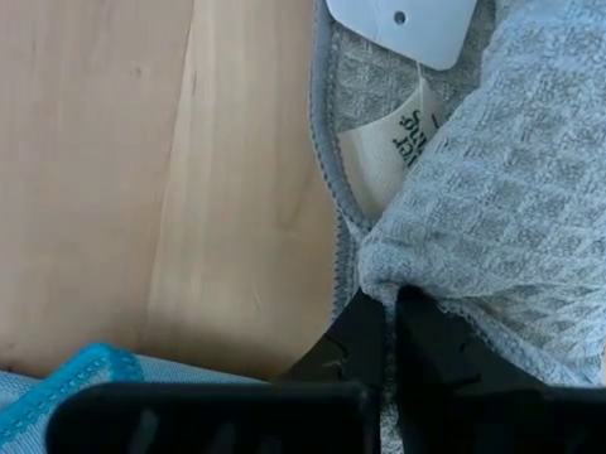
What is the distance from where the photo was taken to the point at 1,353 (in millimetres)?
102

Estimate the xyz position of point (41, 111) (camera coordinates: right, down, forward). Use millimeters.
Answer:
(-55, -24, 92)

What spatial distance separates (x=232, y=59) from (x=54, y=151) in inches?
1.71

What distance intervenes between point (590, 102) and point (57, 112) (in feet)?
0.362

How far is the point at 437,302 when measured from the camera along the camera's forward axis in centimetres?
9.2

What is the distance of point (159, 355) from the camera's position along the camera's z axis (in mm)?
104

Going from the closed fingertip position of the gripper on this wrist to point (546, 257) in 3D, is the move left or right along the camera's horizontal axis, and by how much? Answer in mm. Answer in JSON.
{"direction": "right", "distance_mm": 31}

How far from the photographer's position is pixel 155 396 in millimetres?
35

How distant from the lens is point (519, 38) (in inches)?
3.17

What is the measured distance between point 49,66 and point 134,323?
5.9 centimetres

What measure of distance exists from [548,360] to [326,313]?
55 mm

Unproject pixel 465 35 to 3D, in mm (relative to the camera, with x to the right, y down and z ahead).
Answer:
(37, -43, 89)

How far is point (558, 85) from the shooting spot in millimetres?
77

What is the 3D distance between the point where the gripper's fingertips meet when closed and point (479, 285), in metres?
0.028

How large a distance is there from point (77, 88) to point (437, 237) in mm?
84

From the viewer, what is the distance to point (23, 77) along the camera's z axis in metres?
0.091

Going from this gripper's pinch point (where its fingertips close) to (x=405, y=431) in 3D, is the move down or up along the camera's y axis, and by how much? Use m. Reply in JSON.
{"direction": "down", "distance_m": 0.020}

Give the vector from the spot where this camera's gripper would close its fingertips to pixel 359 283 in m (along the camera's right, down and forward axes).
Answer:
(-0.008, -0.006, -0.008)

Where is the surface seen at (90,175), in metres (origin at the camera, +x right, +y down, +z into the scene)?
(-0.046, -0.011, 0.095)

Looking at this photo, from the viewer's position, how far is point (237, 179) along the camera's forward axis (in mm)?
96

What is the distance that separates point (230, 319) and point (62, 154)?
0.052 metres

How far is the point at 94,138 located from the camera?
93 mm
